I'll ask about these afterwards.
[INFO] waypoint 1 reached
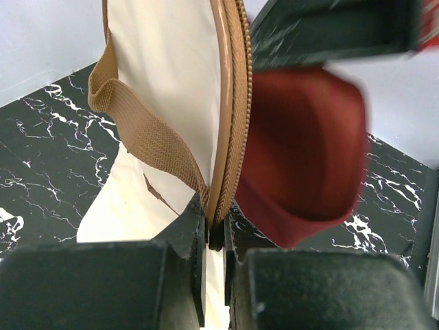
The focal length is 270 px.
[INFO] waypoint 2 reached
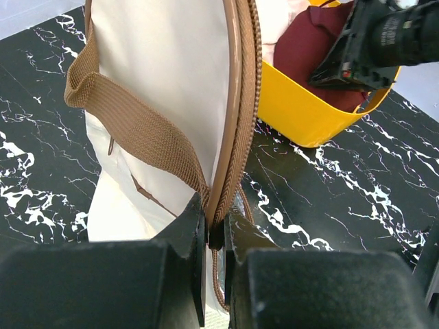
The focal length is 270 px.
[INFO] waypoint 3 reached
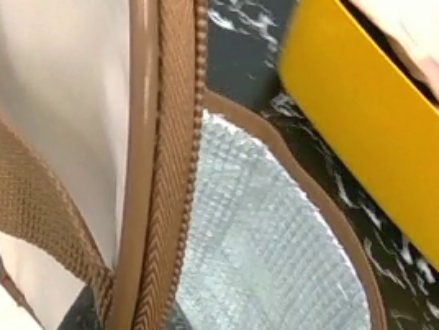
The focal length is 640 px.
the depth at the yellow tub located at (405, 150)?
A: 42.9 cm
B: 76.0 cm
A
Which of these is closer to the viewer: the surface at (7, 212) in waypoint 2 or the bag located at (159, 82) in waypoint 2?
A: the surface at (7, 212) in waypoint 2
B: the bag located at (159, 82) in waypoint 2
B
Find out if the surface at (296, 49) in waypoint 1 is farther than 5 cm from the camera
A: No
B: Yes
B
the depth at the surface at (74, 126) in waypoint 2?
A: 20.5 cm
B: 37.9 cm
B
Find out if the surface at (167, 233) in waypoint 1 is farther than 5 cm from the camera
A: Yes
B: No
A
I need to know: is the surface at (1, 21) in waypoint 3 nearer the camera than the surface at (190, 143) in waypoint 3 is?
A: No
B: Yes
A
